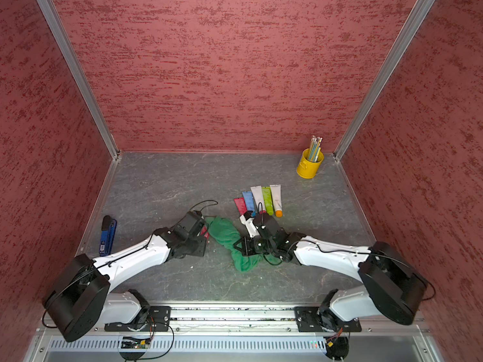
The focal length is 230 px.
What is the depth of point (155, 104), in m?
1.038
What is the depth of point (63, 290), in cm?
43.6
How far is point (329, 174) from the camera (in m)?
1.157
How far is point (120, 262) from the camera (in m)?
0.487
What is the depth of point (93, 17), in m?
0.788
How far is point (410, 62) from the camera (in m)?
0.815
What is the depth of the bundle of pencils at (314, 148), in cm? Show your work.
True size ≈ 11.2 cm
Edge pixels: (312, 161), (317, 136)
Size in pixels = sqrt((317 - 312)^2 + (161 - 136)^2) = 25 px
Depth = focal length * true size / size in pixels = 230 * 11.2 / 25 = 103.0 cm
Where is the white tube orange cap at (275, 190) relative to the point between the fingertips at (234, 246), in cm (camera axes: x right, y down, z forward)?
20.9, -19.2, 21.6
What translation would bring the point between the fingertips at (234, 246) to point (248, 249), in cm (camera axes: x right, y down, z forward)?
4.1, -1.8, -9.4
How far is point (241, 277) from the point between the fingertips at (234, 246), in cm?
10.8
